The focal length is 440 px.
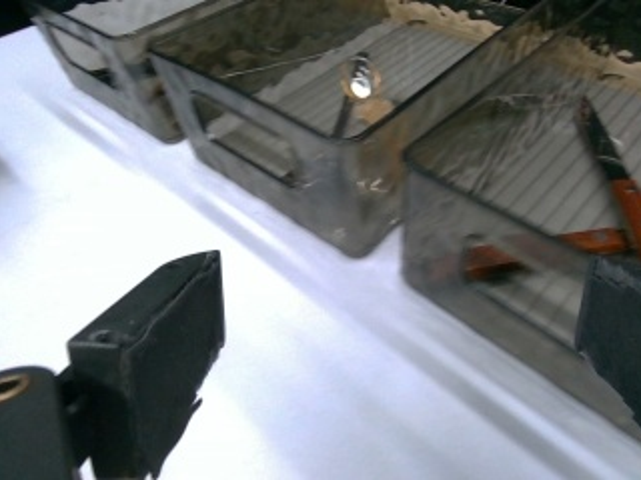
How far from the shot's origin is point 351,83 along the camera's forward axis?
33.7 cm

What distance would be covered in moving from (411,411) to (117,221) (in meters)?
0.202

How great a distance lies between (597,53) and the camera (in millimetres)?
289

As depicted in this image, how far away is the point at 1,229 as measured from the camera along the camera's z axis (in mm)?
281

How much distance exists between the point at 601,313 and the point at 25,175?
0.353m

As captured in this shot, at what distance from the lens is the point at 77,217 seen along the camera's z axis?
0.279 m

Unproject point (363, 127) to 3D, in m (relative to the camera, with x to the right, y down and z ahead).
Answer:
(0.030, -0.078, 0.299)

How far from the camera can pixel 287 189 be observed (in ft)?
0.759

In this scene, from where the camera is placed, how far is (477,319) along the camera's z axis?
182 mm

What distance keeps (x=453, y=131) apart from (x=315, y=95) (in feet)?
0.593

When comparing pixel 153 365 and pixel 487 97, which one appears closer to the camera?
pixel 153 365

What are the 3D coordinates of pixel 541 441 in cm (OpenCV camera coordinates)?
(8.5, 7.7, 16.0)

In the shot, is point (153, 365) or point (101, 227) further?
point (101, 227)

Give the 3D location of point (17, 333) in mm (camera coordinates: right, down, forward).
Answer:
(-149, 46, 227)

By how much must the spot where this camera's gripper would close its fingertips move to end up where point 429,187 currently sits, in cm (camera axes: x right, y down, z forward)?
(2.1, -2.6, 4.3)

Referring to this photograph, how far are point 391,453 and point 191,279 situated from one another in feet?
0.408

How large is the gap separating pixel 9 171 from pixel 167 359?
32.2cm

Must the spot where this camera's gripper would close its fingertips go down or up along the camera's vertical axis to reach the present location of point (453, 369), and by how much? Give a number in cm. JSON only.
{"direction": "down", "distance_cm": 4.9}

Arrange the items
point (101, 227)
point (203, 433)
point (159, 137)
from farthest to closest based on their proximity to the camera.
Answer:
point (159, 137) → point (101, 227) → point (203, 433)

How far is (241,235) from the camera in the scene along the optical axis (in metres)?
0.250

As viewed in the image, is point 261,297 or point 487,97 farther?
point 261,297

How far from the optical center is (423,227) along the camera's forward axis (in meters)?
0.171

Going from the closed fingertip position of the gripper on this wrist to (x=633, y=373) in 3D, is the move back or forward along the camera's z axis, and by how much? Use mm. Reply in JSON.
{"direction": "back", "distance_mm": 38}

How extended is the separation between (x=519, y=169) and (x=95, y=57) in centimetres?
28.8

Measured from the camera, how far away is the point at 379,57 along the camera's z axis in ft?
1.196

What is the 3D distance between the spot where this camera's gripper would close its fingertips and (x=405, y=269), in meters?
0.095

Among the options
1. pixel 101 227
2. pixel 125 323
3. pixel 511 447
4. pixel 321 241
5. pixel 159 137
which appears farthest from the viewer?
pixel 159 137
